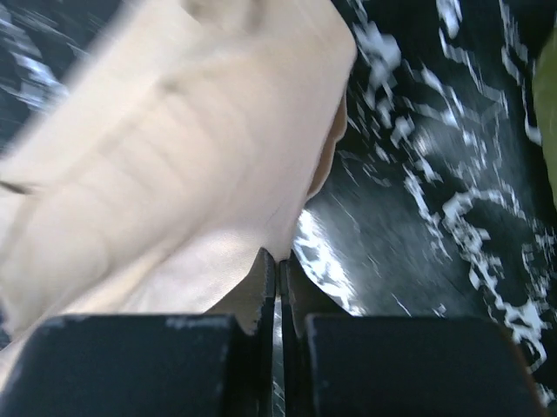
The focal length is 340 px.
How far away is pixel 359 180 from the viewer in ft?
0.973

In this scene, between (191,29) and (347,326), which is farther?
(191,29)

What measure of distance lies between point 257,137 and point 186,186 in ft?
0.307

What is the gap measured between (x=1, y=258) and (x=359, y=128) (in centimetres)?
52.6

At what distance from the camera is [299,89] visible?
0.271 m

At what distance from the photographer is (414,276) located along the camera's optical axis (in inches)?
12.12

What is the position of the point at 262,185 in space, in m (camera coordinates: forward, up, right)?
(0.302, 0.024, -0.017)

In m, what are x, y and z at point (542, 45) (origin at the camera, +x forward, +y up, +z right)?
(0.227, 0.112, 0.176)

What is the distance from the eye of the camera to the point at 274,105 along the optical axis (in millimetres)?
282

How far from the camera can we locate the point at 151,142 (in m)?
0.344

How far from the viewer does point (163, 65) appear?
314mm

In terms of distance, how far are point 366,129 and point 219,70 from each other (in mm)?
136

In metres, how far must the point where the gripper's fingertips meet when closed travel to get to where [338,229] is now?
0.177

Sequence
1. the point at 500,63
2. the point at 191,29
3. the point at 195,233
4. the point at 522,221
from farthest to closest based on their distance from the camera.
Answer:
the point at 195,233 > the point at 191,29 > the point at 522,221 > the point at 500,63

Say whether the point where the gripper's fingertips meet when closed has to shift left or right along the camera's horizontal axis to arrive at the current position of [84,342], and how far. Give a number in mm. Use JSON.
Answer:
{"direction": "left", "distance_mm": 17}

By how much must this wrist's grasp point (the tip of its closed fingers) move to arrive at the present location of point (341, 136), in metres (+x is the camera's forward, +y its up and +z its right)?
(0.135, 0.082, 0.051)

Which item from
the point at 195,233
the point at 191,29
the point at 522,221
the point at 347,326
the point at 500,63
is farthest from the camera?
the point at 195,233

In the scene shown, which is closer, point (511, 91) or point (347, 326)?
point (347, 326)

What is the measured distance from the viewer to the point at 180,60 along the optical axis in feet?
1.003

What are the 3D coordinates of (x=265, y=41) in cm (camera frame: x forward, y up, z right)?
(27.3, 13.8, -1.4)

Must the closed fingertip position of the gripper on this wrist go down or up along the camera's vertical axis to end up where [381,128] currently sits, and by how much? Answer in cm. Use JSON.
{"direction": "up", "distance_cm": 8.8}

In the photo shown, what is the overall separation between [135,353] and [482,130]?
28.7 cm

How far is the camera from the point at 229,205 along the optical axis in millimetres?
325

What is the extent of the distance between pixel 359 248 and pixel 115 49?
0.305 metres

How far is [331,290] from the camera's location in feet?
1.118

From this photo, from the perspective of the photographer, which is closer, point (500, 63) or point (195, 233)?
point (500, 63)
